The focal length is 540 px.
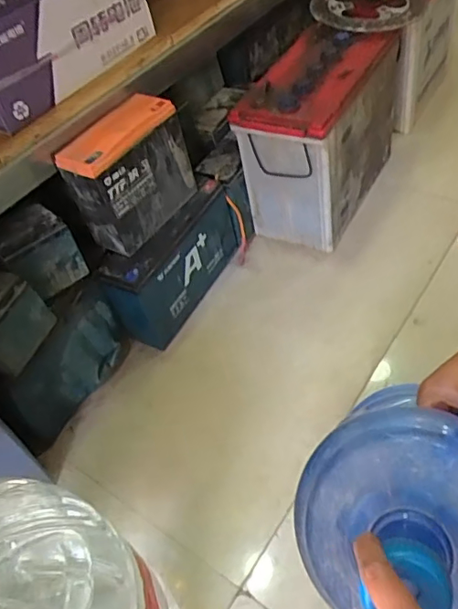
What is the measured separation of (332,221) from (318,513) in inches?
25.44

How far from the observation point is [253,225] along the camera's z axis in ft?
3.492

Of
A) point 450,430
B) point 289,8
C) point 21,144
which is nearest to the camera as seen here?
point 450,430

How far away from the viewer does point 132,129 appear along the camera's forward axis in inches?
29.17

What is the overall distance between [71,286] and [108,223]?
0.106 m

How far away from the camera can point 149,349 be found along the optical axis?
3.066 ft

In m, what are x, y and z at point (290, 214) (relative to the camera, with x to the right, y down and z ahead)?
(0.110, -0.162, 0.968)

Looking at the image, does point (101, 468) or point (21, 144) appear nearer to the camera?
point (21, 144)

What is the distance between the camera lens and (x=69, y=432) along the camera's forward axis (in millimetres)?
814

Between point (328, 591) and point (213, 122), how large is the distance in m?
0.824

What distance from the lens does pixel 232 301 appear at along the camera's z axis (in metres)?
0.944

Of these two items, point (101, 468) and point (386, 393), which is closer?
point (386, 393)

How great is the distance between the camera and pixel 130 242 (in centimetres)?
83.0

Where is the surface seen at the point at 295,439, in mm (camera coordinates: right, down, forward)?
(97, 197, 790)

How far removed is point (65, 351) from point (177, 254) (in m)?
0.231

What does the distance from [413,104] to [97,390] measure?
0.927 metres

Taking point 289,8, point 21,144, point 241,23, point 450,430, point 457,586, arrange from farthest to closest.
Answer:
point 289,8
point 241,23
point 21,144
point 450,430
point 457,586

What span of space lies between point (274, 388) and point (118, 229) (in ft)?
1.105

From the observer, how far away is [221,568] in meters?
0.694

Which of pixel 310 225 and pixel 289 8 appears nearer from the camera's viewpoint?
pixel 310 225

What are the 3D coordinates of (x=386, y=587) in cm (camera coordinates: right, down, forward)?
(8.8, 15.9, 30.5)

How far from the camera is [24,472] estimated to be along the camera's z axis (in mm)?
707

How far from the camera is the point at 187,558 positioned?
70.4cm
